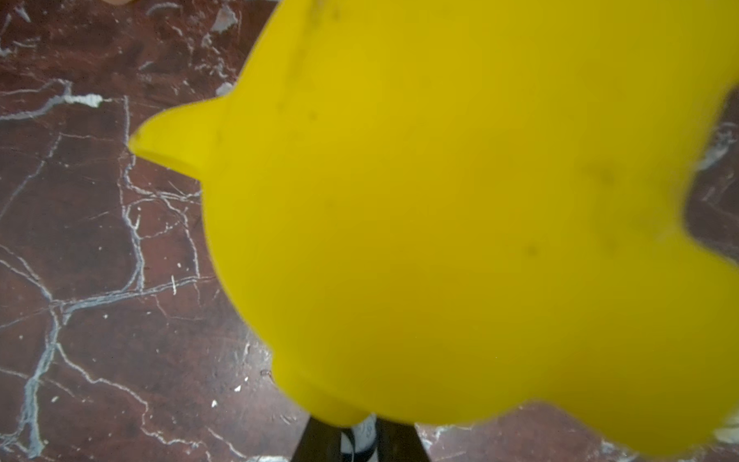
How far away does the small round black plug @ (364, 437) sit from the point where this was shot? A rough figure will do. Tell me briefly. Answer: Roughly 137 millimeters from the viewpoint.
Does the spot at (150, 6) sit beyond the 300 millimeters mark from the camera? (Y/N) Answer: N
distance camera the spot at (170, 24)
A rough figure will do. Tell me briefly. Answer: Looks like 133 millimeters.
